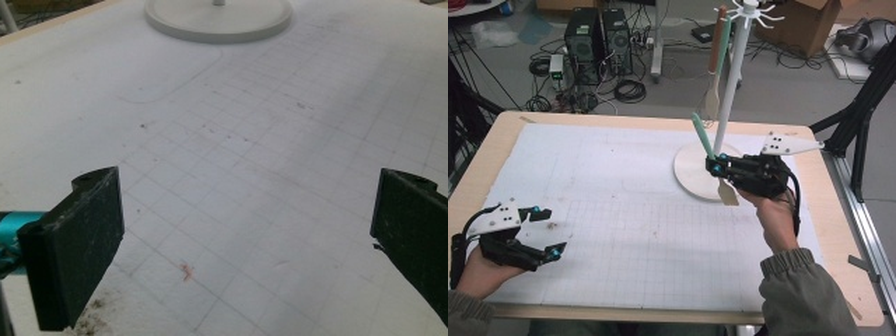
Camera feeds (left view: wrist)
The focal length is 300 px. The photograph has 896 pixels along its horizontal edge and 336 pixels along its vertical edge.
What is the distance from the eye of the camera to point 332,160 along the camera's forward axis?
23.9 centimetres

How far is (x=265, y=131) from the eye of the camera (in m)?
0.261

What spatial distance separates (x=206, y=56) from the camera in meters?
0.348

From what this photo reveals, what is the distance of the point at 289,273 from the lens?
175mm

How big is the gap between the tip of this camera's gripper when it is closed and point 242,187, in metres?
0.104

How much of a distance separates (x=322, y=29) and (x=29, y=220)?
1.406 feet

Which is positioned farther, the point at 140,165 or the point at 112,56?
the point at 112,56

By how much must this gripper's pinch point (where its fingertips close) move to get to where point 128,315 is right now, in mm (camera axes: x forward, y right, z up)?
(43, -57, -70)

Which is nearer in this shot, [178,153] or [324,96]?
[178,153]

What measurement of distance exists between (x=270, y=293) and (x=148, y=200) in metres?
0.098

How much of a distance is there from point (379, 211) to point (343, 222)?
106mm

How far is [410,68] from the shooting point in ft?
1.136

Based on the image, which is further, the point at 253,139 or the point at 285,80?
the point at 285,80

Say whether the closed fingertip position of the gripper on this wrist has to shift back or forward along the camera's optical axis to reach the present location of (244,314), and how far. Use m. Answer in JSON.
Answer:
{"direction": "forward", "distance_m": 0.045}

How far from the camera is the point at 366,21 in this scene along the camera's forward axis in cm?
43.2

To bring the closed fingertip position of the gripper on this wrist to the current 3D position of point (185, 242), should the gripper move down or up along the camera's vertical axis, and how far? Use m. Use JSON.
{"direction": "down", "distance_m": 0.039}

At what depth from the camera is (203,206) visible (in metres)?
0.205

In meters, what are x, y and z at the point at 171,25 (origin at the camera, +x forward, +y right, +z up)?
(0.375, -0.065, 0.177)

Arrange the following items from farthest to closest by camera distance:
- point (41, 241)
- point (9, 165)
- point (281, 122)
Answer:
point (281, 122), point (9, 165), point (41, 241)

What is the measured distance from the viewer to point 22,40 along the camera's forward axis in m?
0.366

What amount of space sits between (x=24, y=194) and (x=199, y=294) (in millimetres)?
142

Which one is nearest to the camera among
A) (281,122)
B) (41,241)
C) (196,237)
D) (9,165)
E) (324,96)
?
(41,241)

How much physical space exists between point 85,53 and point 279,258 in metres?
0.314

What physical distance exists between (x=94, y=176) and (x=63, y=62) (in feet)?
0.995

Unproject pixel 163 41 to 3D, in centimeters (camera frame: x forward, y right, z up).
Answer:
(37.1, -7.5, 15.6)

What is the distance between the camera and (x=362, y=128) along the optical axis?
268 mm

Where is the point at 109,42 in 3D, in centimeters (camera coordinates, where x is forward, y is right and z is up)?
(36.5, -13.9, 15.3)
